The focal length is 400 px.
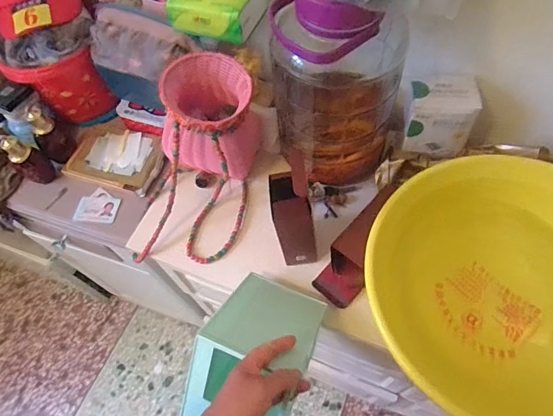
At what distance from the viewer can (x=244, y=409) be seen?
0.404 m

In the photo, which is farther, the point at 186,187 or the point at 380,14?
the point at 186,187

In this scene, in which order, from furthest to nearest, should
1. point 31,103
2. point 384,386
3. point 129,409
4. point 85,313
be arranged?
point 85,313
point 129,409
point 384,386
point 31,103

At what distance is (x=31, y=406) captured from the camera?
132.8 centimetres

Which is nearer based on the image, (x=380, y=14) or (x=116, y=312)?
(x=380, y=14)

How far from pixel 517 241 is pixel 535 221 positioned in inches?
1.52

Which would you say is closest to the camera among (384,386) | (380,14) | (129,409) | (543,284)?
(380,14)

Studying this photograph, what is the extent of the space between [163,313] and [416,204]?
43.02 inches

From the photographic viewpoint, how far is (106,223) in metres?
0.795

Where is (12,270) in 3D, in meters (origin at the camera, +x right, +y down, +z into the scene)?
(-1.004, 0.236, 1.532)

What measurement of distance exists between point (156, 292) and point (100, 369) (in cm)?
32.0

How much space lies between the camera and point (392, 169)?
70.4 centimetres

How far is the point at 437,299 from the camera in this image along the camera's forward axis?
0.621 m

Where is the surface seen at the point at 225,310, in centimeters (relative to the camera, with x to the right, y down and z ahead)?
(-7.0, 14.3, 56.2)

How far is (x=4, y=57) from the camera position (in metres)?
0.758

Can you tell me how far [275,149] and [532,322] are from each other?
1.630ft

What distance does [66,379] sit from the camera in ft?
4.509

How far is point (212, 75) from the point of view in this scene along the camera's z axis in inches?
26.24

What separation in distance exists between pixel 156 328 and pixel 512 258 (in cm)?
117.8

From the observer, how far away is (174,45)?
72.2 centimetres

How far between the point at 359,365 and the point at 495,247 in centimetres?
54.0

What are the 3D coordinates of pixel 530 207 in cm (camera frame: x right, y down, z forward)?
(38.3, 0.0, 60.8)

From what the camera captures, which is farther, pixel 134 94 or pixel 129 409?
pixel 129 409
